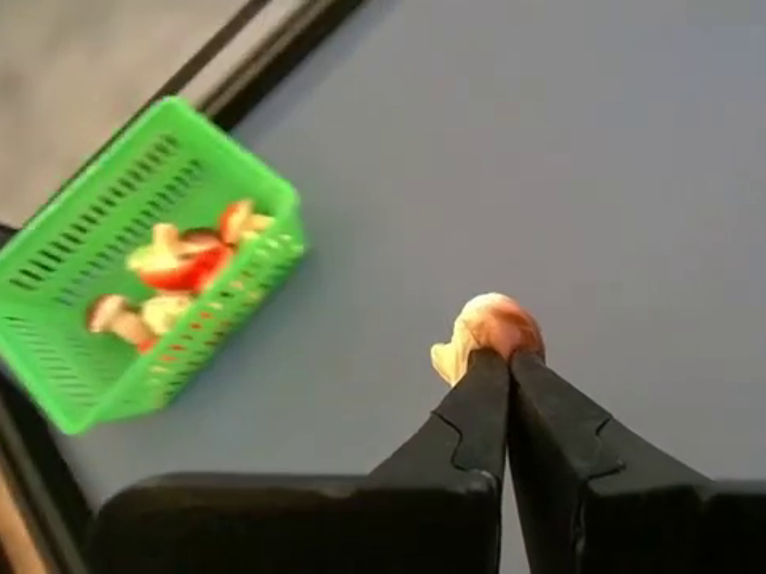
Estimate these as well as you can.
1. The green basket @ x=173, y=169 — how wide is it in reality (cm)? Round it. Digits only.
15
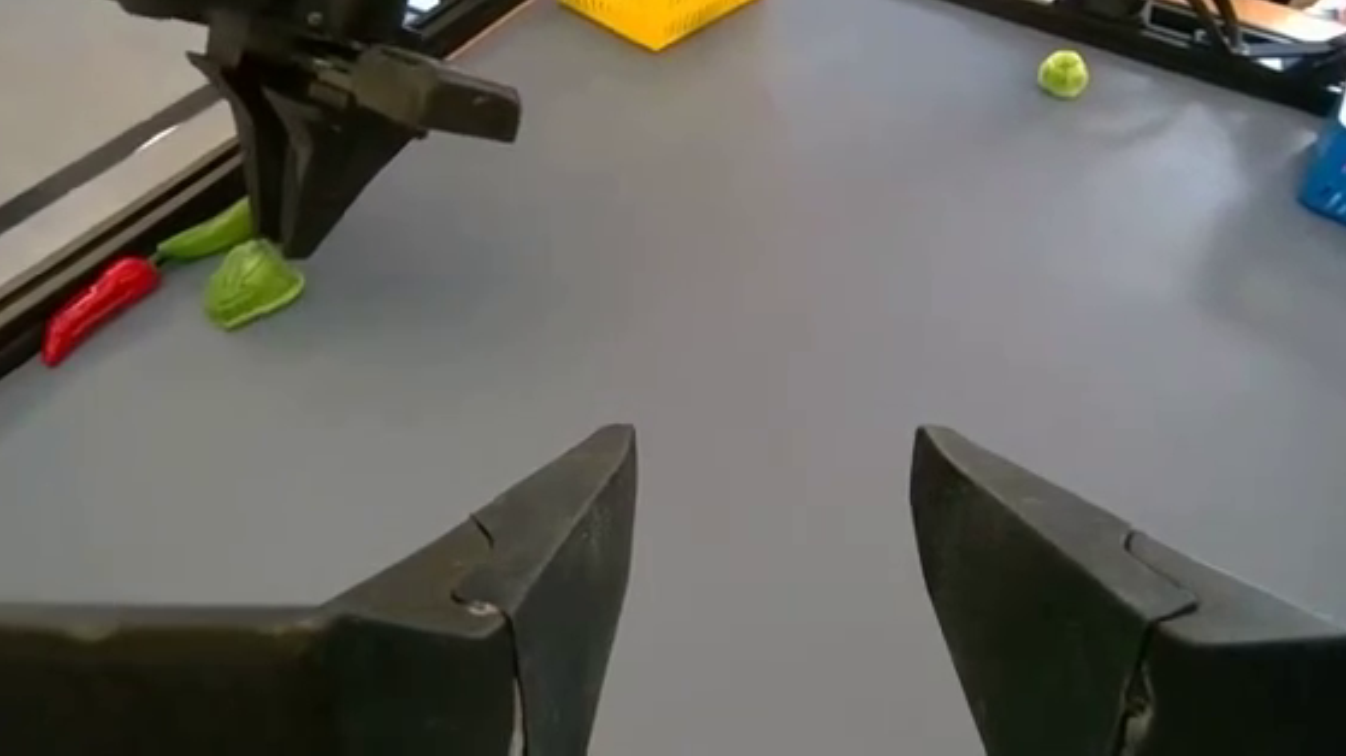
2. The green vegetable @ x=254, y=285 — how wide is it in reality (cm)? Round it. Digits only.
4
